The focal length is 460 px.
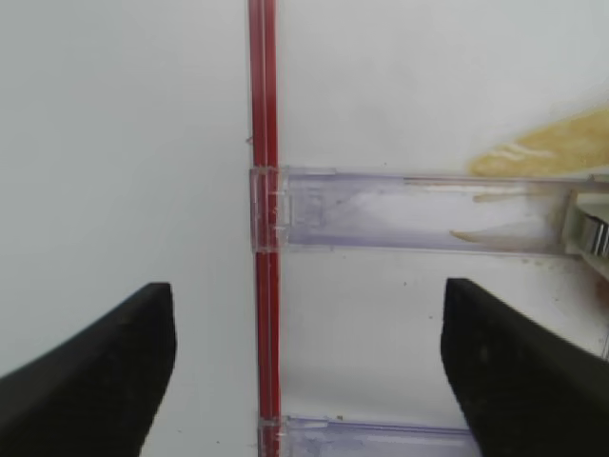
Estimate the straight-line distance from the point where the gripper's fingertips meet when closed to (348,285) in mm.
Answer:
103

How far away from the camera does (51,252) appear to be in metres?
0.23

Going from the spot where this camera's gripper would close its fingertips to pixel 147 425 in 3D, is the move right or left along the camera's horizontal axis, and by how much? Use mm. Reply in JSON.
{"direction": "left", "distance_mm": 36}

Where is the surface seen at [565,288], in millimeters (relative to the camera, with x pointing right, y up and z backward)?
(118, -37, -213)

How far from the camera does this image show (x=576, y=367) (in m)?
0.08

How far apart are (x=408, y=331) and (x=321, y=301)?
0.04 meters

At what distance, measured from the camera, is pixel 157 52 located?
0.19 m

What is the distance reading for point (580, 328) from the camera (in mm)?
219

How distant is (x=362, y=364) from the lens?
9.28 inches

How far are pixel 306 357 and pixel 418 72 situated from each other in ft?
0.48

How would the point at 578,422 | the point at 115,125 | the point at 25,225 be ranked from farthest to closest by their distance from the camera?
the point at 25,225 > the point at 115,125 > the point at 578,422

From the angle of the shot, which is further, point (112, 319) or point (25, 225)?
point (25, 225)

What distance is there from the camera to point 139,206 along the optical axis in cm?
21.7

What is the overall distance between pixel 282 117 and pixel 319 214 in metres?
0.05

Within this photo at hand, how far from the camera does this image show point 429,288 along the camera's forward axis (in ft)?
0.72

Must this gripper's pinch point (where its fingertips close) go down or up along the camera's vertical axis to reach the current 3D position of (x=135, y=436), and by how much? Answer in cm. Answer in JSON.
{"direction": "down", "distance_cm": 1.9}

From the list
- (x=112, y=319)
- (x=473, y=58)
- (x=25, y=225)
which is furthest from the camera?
(x=25, y=225)

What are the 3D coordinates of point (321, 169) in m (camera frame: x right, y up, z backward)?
(0.007, 0.016, -0.204)

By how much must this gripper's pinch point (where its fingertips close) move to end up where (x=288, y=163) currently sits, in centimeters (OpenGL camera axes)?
(-0.8, 4.7, -8.3)

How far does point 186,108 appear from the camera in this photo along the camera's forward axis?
200 mm

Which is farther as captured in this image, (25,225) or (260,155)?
(25,225)

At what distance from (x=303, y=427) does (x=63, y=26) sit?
22.4 centimetres

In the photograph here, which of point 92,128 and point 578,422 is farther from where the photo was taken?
point 92,128

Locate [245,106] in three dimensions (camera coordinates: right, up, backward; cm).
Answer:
(-2.5, 4.3, -19.7)

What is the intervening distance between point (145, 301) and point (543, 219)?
0.17 meters

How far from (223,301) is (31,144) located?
0.11m

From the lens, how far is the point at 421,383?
9.32 inches
